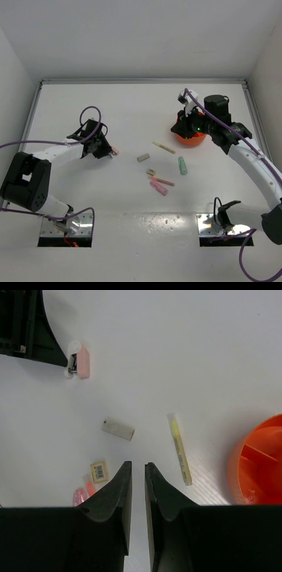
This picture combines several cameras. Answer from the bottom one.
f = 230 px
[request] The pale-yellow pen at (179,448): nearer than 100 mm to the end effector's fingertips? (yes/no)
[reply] no
